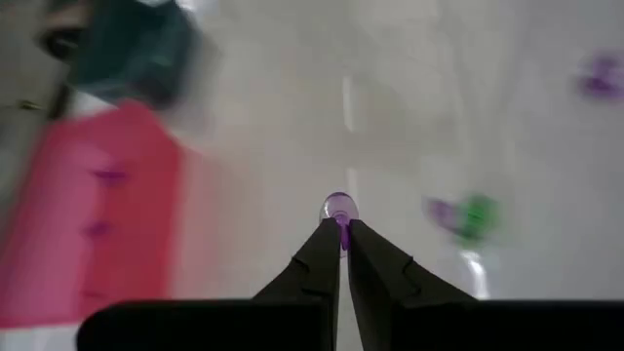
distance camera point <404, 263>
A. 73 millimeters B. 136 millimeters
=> A. 73 millimeters
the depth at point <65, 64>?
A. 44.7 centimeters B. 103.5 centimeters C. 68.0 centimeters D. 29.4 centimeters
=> A. 44.7 centimeters
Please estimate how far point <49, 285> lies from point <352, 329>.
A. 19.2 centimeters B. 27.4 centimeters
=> B. 27.4 centimeters
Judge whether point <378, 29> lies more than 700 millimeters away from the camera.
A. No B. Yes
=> A. No
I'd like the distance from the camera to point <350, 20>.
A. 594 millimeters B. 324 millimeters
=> B. 324 millimeters
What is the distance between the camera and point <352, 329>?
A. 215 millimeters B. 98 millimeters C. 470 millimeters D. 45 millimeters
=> A. 215 millimeters
